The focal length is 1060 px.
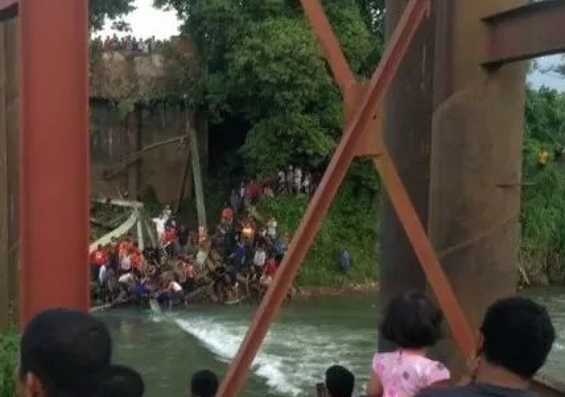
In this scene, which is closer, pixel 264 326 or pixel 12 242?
pixel 264 326

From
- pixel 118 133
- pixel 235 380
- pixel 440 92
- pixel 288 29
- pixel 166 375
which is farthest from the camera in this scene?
pixel 118 133

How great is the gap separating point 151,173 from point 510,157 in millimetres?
23851

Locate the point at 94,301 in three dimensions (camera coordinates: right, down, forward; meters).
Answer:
(-4.39, 2.40, 24.55)

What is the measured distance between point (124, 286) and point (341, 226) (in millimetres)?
7701

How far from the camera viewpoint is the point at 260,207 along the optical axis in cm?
2867

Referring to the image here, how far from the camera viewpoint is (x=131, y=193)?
30.6 m

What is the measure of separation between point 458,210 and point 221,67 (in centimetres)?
2130

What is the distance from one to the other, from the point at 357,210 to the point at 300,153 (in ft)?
11.2

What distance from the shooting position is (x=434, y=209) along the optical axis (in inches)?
303

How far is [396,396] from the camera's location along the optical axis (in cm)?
351

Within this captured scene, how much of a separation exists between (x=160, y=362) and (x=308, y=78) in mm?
10598

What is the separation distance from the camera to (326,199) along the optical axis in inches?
182

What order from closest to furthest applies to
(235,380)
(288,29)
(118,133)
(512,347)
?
(512,347), (235,380), (288,29), (118,133)

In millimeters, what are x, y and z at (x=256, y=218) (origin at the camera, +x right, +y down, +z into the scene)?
(-689, 530, 28354)

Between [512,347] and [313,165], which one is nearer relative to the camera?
[512,347]

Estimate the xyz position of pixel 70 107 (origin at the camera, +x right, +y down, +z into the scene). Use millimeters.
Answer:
(-949, -408, 4733)

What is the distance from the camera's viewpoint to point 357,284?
2857cm

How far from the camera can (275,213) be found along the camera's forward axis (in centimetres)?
2851

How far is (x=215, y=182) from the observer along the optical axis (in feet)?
101

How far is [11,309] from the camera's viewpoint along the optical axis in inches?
308

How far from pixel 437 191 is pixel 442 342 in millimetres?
1131

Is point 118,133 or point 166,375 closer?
point 166,375
